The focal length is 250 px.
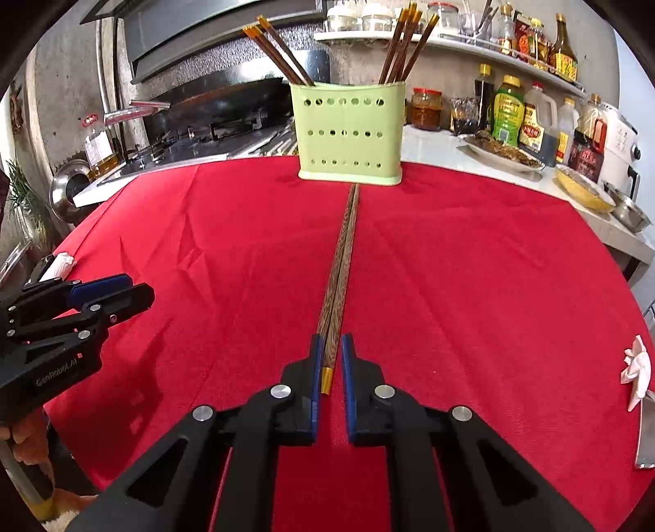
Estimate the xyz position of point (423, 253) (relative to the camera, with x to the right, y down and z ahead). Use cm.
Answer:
(7.9, -2.2, 20.6)

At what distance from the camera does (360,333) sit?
15.5 cm

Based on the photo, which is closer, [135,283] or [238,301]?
[238,301]

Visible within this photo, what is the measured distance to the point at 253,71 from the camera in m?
0.623

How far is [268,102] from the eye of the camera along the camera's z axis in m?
0.565

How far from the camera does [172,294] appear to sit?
18.6 cm

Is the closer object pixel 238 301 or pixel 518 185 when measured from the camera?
pixel 238 301

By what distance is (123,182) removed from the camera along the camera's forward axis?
0.503 m

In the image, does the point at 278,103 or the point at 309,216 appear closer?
the point at 309,216

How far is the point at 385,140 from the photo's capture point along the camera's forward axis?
0.264 meters

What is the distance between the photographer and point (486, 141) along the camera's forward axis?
1.410 ft

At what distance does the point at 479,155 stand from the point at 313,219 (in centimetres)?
41.7

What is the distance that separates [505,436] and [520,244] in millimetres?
202

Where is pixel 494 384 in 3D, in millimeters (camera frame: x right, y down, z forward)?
(100, 64, 121)

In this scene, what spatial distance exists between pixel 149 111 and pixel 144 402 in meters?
0.671

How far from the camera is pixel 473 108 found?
51.7 cm

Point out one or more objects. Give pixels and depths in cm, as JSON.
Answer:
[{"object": "green holder", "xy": [350, 135], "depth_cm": 27.0}, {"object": "sauce bottles", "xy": [508, 111], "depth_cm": 47.4}]

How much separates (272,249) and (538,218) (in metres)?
0.340
